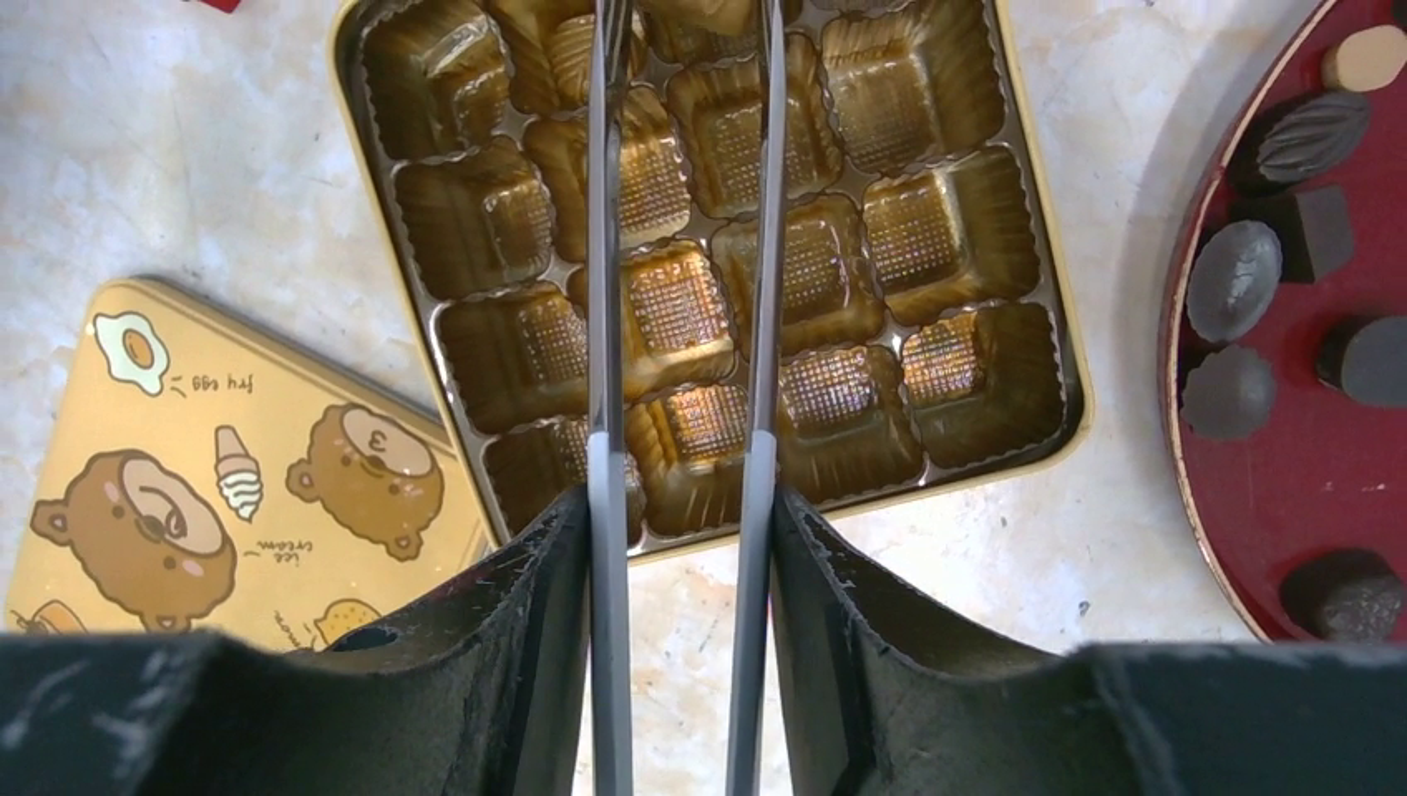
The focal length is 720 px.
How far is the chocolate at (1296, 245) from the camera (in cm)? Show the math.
Physical span ≈ 2.6 cm
Opposite edges: (1287, 194), (1304, 282)
Span in pixels = √((1304 - 1287)² + (282 - 194)²) = 90 px
Depth = focal length × physical span / span in pixels = 720 × 2.6 / 90 = 20.8 cm
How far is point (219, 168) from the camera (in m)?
0.274
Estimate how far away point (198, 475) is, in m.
0.286
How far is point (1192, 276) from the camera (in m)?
0.218
